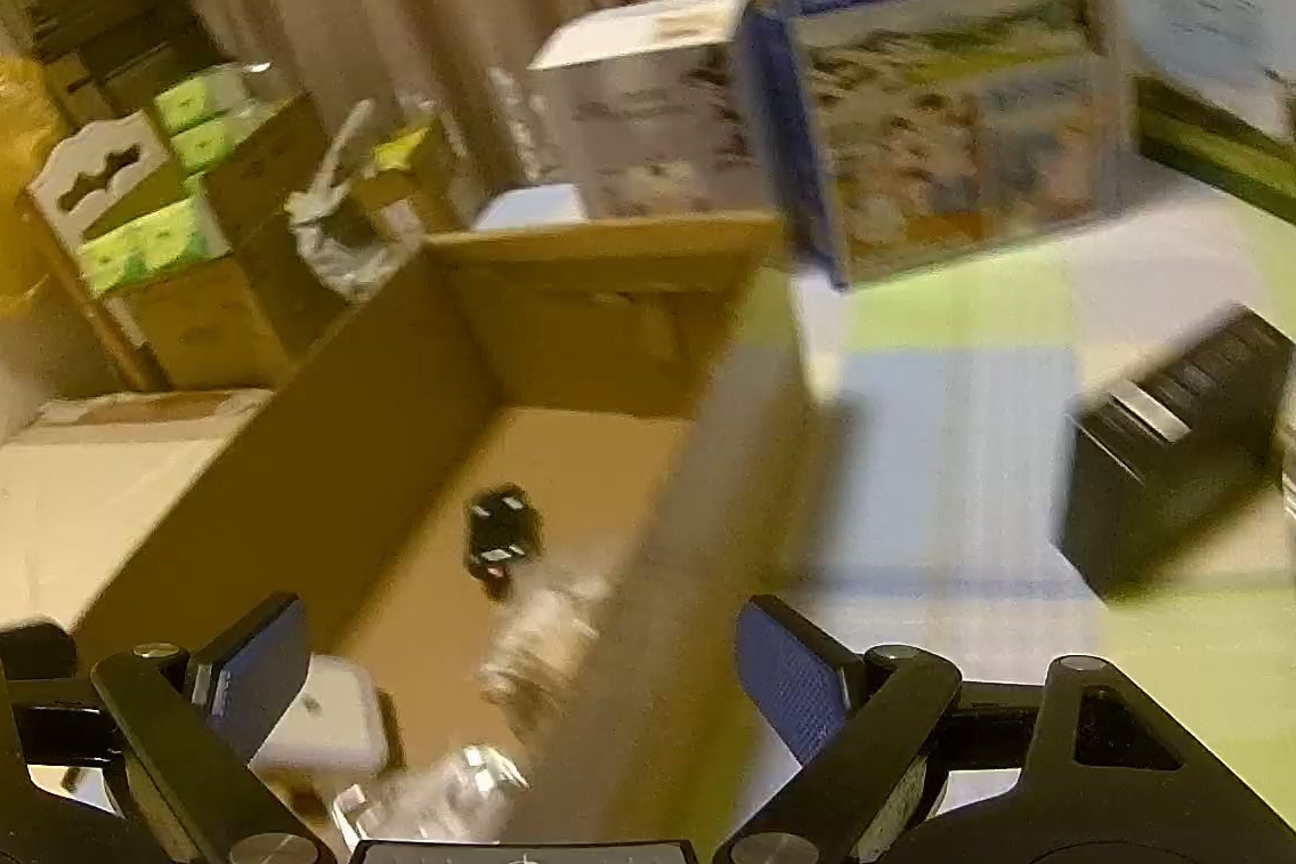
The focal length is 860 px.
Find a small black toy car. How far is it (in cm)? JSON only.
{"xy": [503, 534], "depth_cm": 43.4}
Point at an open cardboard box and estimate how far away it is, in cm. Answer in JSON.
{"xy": [709, 437], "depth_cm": 29.7}
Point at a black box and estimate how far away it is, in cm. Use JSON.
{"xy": [1176, 460], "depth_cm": 25.6}
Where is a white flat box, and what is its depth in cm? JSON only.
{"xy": [326, 717], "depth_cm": 35.2}
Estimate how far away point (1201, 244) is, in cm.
43.9
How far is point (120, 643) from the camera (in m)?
0.320
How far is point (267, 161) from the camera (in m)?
1.278
